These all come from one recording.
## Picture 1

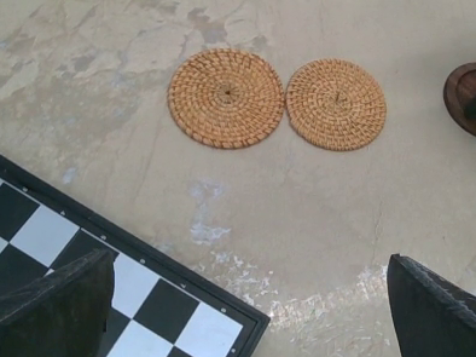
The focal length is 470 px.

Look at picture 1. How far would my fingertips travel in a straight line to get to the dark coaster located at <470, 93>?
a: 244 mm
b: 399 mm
b

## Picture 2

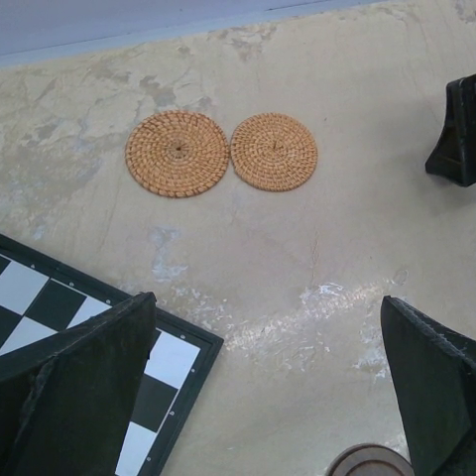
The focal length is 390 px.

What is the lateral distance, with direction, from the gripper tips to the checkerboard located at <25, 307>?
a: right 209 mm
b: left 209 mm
b

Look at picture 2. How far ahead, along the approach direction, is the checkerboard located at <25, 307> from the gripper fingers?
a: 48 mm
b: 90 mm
b

